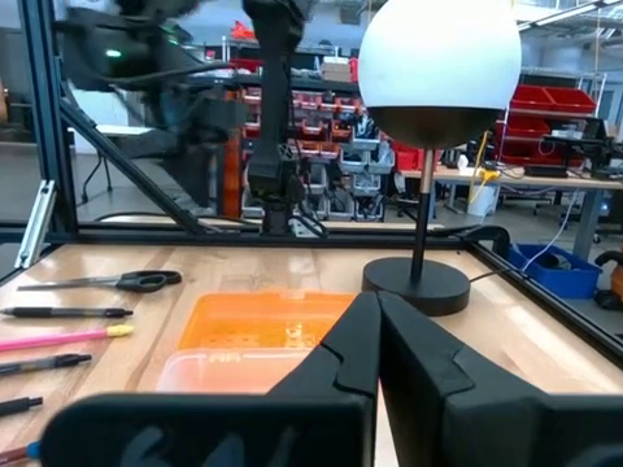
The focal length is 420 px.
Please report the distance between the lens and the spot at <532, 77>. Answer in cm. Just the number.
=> 415.8
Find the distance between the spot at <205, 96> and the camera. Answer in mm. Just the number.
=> 491
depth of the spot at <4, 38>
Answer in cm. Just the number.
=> 431.7
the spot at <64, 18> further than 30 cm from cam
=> yes
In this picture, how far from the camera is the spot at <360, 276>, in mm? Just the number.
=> 620
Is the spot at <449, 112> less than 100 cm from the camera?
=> yes
